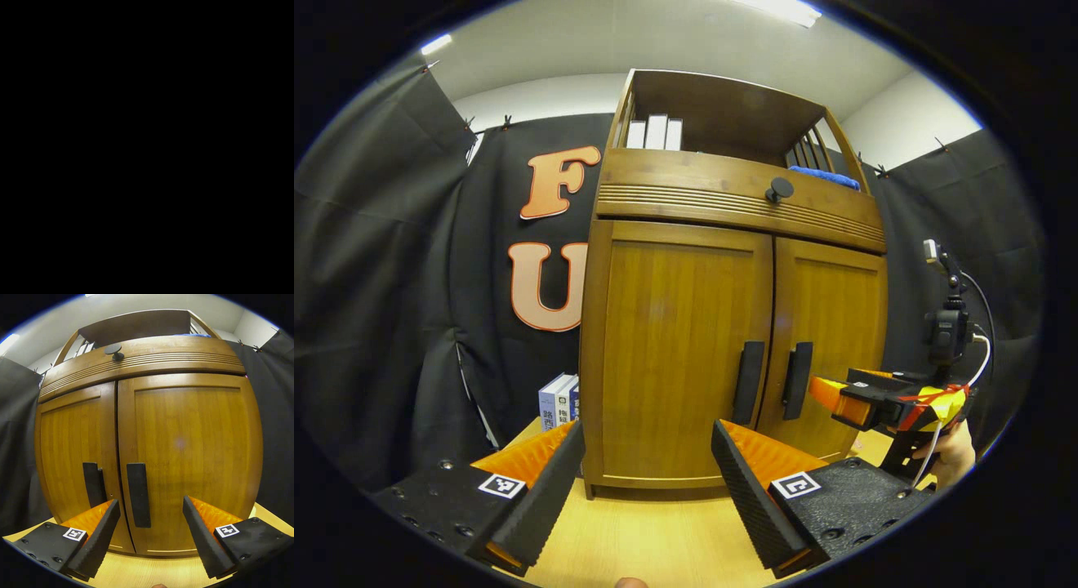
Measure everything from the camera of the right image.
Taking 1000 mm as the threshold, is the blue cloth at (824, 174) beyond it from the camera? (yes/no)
No
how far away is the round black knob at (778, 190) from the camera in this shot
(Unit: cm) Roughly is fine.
35 cm
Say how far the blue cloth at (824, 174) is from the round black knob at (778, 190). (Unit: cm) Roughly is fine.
21 cm
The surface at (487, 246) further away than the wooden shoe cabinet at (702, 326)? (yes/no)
Yes
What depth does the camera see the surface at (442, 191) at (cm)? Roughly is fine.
53 cm
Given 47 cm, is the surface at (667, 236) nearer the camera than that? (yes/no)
Yes
